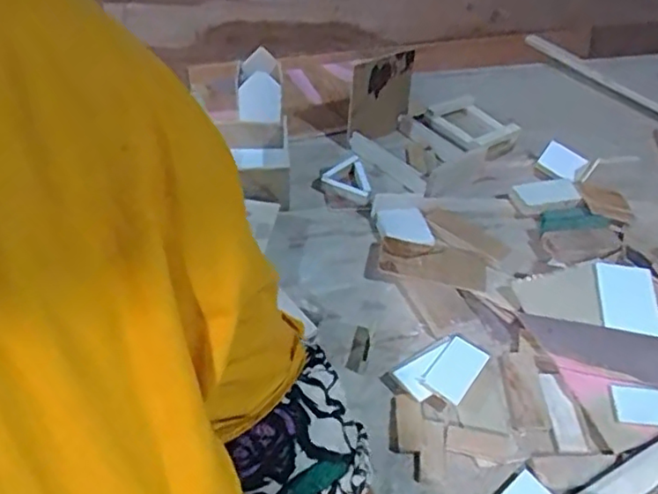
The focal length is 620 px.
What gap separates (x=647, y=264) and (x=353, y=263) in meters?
0.36

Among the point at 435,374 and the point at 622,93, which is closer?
the point at 435,374

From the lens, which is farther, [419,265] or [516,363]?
[419,265]

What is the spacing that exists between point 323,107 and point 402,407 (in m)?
0.59

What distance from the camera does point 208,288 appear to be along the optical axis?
22.7 cm

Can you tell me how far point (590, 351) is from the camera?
0.67 metres

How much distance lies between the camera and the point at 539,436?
0.61m

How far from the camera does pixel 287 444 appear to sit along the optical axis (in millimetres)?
364

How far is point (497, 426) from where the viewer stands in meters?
0.62

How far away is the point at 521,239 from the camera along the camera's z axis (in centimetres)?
82.5

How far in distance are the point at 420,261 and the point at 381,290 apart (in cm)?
6.1

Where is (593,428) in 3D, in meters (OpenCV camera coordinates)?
(0.267, 0.183, 0.622)

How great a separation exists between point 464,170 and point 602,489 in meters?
0.49

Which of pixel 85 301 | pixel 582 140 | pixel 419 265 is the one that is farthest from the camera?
pixel 582 140

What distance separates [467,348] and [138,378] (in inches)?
20.57

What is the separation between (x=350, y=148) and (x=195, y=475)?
767 millimetres

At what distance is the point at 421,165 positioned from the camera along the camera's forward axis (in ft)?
3.06

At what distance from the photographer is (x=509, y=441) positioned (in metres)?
0.61

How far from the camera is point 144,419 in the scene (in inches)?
8.27

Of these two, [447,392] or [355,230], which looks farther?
[355,230]

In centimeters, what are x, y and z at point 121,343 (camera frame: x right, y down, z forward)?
(-6.9, 3.2, 20.3)

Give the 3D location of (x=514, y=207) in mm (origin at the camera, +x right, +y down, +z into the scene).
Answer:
(261, -55, 865)

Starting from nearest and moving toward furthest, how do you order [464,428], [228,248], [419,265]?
[228,248] → [464,428] → [419,265]
